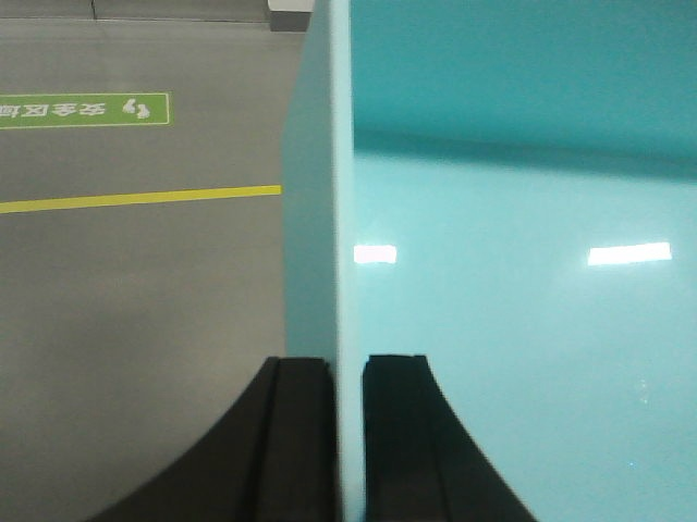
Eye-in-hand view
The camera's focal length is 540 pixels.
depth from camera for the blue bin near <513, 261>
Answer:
About 234 millimetres
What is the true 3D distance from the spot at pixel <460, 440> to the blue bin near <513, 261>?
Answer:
About 164 millimetres
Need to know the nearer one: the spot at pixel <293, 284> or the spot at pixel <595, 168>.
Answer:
The spot at pixel <293, 284>
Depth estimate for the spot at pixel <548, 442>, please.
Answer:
About 219 millimetres
